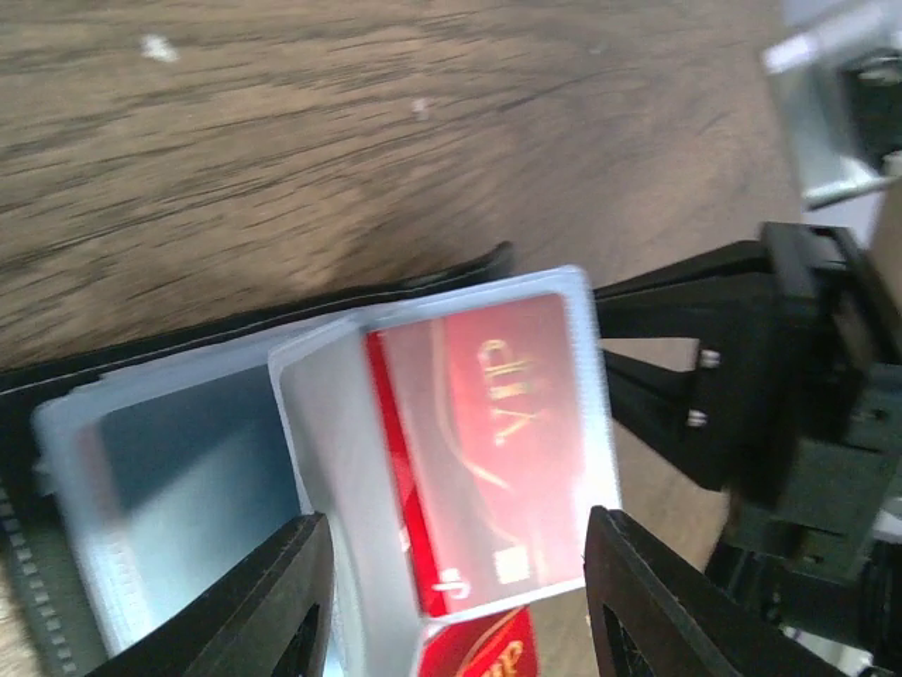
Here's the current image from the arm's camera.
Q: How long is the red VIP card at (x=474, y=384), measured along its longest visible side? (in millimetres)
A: ~75 millimetres
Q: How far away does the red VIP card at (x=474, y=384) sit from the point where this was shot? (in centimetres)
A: ~14.1 centimetres
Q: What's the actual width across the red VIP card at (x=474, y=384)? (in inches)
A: ~1.9 inches
